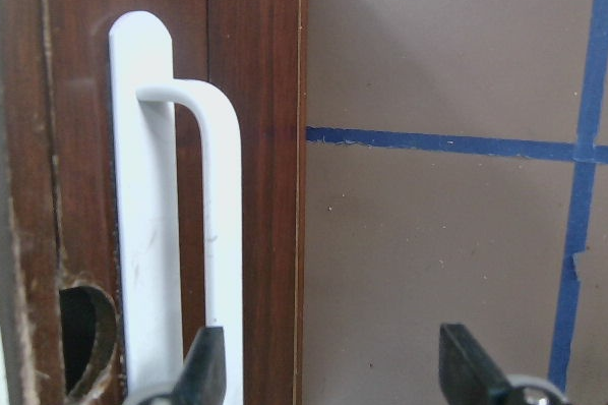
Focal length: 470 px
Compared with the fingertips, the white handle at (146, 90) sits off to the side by 2in to the left.
